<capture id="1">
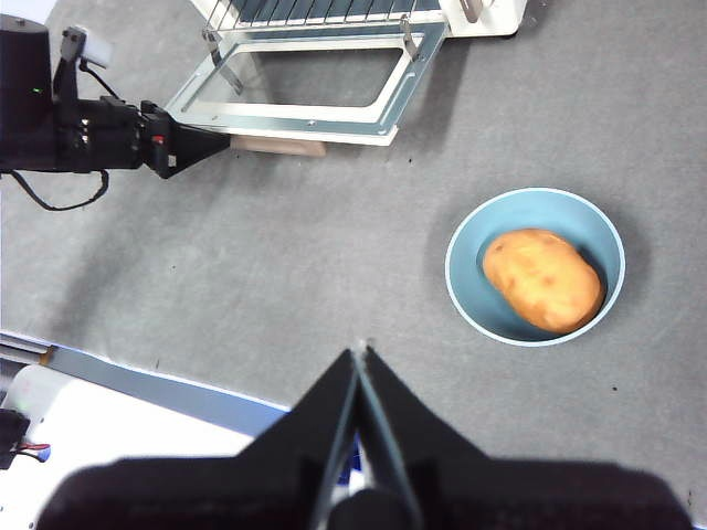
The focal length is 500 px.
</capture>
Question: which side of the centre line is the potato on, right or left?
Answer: right

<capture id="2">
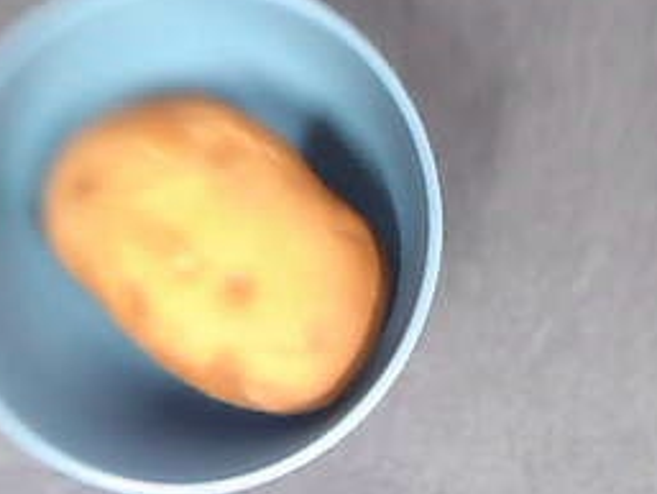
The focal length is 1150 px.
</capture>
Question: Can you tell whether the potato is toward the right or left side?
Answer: left

